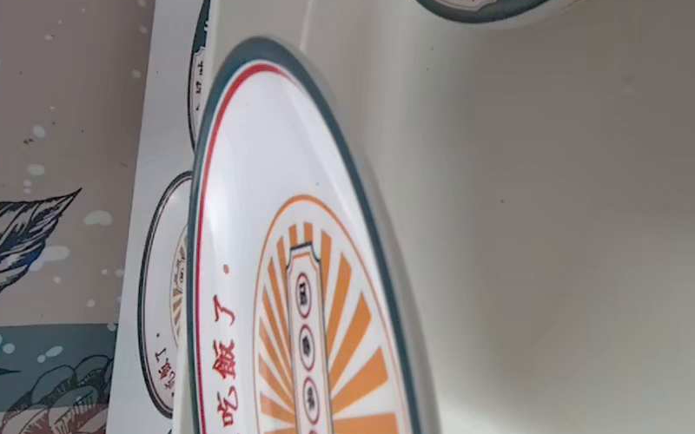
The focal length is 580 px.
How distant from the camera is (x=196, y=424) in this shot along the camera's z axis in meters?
0.241

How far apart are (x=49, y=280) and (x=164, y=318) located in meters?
0.234

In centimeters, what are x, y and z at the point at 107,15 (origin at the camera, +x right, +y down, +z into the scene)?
(-26.3, -21.5, 72.2)

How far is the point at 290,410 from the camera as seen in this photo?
17.7 cm

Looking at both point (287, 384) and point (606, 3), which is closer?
point (287, 384)

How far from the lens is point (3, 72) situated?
67.3 centimetres

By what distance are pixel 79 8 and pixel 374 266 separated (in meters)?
0.701

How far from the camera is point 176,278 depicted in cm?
53.6

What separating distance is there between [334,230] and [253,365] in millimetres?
79

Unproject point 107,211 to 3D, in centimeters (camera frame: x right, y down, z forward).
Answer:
(-26.7, -0.6, 73.1)

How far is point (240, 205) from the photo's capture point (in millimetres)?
198

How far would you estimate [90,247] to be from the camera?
723 mm

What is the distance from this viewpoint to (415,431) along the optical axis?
3.60 inches

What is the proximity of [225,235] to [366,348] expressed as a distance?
0.310ft

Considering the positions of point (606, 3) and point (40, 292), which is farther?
point (40, 292)

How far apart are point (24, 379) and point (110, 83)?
0.317 metres

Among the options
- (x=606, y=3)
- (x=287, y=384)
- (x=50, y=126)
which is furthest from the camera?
(x=50, y=126)

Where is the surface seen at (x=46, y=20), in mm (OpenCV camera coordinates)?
(-311, -197, 690)

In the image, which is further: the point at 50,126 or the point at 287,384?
the point at 50,126

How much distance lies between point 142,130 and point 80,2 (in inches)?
6.28

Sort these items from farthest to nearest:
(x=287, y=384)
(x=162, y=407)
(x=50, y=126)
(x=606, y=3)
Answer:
(x=50, y=126) > (x=162, y=407) > (x=606, y=3) > (x=287, y=384)

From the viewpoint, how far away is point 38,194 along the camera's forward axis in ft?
2.277

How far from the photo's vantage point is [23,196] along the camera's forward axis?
0.687 metres
